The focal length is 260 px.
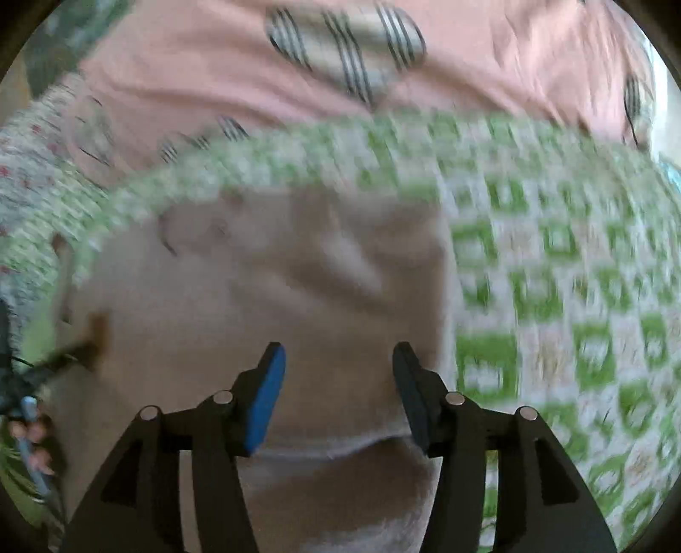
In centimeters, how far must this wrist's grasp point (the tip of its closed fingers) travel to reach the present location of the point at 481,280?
10.7

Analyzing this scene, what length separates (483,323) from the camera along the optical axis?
0.465 feet

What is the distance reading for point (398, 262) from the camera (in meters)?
0.188

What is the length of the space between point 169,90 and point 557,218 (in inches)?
21.46

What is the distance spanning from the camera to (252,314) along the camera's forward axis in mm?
205

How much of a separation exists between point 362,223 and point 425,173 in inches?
3.16

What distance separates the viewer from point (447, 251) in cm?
17.6

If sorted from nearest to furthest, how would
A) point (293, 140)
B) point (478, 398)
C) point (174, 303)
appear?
point (478, 398) → point (174, 303) → point (293, 140)

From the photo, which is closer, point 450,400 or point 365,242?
point 450,400

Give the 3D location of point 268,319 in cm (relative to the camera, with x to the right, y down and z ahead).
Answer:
(-5.5, 3.0, 20.1)

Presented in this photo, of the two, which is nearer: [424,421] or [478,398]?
[424,421]

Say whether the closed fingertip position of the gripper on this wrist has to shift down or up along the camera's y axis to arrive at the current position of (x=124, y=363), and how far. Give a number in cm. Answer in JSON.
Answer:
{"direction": "down", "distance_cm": 4.4}

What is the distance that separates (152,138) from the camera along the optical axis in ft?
1.175

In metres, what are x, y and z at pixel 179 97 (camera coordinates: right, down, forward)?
(-0.261, -0.303, 0.293)

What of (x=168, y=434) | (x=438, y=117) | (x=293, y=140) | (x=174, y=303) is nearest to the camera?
(x=168, y=434)

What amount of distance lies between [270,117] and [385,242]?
0.969ft

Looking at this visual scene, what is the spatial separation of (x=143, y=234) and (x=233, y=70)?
273 millimetres

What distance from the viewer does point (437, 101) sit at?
28.6cm

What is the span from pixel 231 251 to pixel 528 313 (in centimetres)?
25.1

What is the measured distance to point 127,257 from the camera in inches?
10.22

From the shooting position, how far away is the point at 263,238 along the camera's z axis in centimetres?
23.2

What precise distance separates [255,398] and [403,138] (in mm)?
308

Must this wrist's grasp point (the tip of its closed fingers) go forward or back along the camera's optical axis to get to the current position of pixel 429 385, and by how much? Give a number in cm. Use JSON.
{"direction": "back", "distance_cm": 3.6}

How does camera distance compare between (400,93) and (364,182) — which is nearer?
(364,182)

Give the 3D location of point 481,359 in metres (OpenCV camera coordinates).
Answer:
(0.083, 0.045, 0.130)

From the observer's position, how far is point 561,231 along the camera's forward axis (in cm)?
15.0

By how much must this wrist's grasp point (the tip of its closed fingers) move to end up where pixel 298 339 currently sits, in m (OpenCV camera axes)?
(-0.030, 0.006, 0.059)
